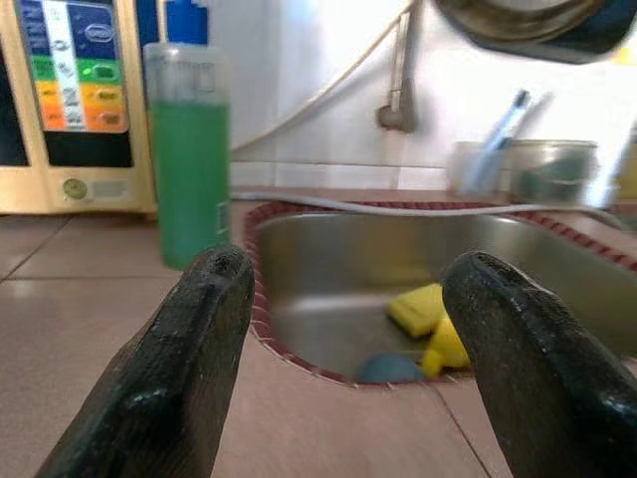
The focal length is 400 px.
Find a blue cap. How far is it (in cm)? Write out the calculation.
Location: (186, 24)
Edges: (166, 22), (207, 22)
Span in the image = 207 - 166 = 41 px
True span ~ 2.8 cm
Depth = focal length * true span / span in the image = 400 * 2.8 / 41 = 27.3 cm
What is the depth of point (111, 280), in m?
0.31
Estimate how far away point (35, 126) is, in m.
0.34
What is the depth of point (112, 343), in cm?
24.5
